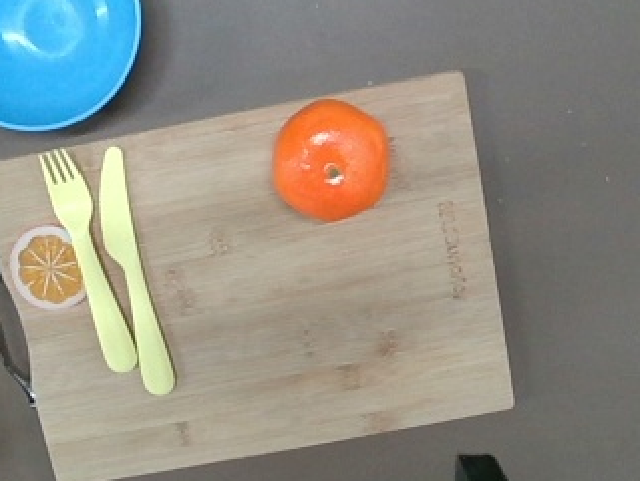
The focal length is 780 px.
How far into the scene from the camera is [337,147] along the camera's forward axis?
1.497ft

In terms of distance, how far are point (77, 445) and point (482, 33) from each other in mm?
399

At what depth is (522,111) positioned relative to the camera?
527 millimetres

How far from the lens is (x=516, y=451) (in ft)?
1.91

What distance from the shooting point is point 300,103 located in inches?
20.07

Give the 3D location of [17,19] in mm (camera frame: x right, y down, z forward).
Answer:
(-195, -142, 482)

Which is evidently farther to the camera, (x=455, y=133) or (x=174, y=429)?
(x=174, y=429)

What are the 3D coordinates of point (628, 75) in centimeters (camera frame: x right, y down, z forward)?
(20.6, -11.1, 52.5)

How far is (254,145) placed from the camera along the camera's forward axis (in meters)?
0.51

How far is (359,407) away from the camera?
0.56 m

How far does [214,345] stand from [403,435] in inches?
6.02

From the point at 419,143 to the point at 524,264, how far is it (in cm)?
11.6

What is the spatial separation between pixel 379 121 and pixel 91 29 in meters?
0.20

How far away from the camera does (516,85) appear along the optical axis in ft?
1.72

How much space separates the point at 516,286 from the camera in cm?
55.5

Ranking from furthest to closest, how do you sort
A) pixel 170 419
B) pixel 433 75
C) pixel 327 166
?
1. pixel 170 419
2. pixel 433 75
3. pixel 327 166

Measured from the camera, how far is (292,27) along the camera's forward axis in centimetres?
50.7

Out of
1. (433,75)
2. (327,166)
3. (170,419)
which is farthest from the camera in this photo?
(170,419)

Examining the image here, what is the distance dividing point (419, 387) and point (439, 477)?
79 mm

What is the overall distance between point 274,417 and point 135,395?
0.10 metres

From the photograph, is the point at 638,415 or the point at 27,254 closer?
the point at 27,254

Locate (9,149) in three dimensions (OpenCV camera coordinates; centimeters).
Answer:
(-21.2, -6.2, 51.7)

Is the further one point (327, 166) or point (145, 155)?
point (145, 155)
